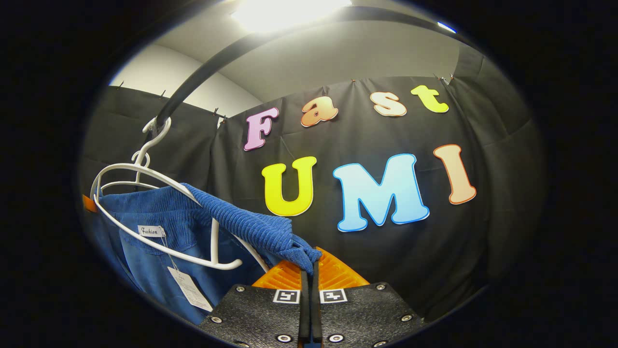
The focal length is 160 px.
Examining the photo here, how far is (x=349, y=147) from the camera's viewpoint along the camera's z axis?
652 mm

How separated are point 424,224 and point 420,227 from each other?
0.02 m

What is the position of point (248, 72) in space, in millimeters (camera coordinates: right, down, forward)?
(-957, -1850, 1723)

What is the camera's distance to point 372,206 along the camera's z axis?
0.54 meters

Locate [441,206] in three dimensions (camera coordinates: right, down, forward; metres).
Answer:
(0.517, 0.127, 0.436)

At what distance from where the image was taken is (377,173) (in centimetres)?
57.5

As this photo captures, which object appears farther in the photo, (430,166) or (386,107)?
(386,107)

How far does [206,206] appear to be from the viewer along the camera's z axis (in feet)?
0.42

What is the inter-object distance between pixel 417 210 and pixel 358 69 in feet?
7.86

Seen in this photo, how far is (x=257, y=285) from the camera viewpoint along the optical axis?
73 mm

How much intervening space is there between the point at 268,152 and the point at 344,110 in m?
0.48

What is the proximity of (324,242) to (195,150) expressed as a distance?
4.111ft

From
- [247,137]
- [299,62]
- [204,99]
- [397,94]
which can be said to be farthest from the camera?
[299,62]

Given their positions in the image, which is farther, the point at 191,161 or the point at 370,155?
the point at 191,161

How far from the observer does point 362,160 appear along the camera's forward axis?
24.18 inches

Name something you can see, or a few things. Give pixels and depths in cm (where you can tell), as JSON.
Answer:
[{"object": "black rail", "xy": [203, 77]}, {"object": "white hanger", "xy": [149, 171]}, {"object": "garment", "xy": [241, 227], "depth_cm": 12.0}]

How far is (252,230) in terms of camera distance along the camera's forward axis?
4.68 inches

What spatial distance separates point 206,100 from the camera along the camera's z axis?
1319 millimetres
